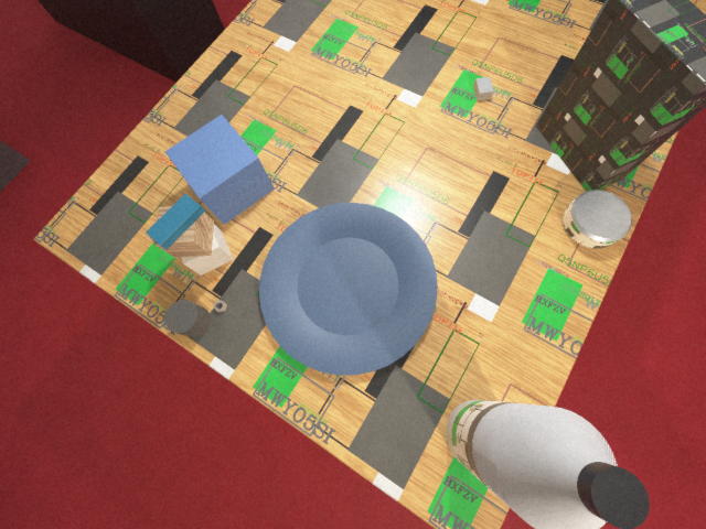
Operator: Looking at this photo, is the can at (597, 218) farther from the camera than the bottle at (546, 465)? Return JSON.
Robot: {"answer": true}
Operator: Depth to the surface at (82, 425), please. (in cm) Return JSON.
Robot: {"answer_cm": 114.6}
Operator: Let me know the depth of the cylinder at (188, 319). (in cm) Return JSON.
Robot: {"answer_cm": 53.3}
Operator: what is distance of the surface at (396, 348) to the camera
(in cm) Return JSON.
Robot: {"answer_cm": 53.0}
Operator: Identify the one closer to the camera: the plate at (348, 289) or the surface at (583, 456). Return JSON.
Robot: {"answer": "surface at (583, 456)"}
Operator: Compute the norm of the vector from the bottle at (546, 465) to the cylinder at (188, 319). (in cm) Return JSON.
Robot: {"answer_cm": 46.5}
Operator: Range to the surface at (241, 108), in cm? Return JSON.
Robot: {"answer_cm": 70.3}
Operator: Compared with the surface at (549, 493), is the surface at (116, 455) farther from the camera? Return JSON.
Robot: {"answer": true}
